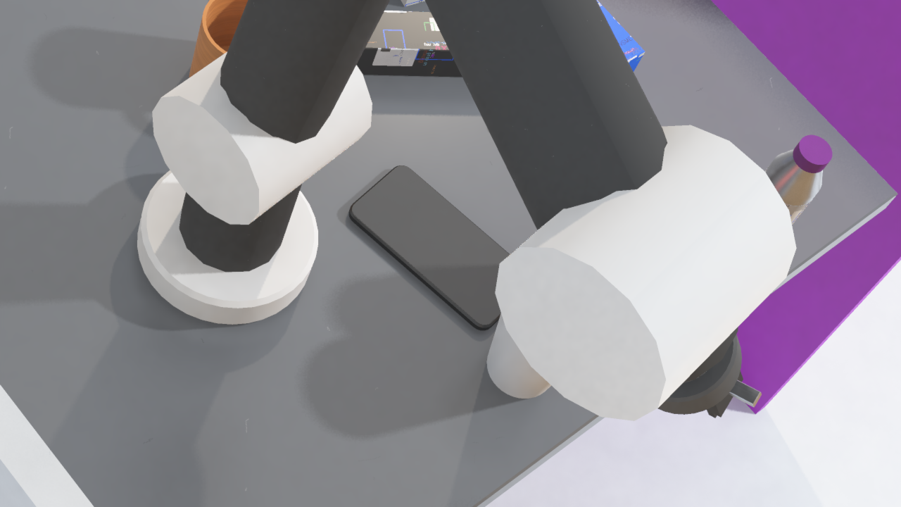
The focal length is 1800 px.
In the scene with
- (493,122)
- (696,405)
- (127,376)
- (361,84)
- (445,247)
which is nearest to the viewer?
(493,122)

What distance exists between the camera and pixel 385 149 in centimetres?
155.4

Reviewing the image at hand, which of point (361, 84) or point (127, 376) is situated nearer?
point (361, 84)

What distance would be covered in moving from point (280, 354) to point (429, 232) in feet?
0.573

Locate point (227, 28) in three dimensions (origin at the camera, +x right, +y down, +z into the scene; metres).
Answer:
(-0.191, -0.192, 1.539)

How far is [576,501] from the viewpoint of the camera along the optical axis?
7.534 ft

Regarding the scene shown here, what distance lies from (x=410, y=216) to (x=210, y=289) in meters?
0.200

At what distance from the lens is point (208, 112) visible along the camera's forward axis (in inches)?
48.61

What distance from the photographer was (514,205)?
5.114 feet

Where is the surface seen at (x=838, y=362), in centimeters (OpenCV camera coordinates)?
(54.0, 15.2, 250.9)

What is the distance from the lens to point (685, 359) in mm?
892

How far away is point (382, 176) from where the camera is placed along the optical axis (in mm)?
1539

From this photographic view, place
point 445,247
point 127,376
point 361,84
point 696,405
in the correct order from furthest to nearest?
point 445,247
point 127,376
point 361,84
point 696,405

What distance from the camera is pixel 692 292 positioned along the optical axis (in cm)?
88.8

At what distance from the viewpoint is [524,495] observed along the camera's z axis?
228.2 cm

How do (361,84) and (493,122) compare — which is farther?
(361,84)

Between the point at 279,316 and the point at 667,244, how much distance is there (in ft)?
2.003

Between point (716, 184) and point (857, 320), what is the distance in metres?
1.702

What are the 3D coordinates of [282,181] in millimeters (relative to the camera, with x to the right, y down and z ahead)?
(-118, -51, 1268)

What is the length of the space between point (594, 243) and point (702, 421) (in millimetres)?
1562

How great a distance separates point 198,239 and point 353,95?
18.8 centimetres

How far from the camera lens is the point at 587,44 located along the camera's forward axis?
934mm
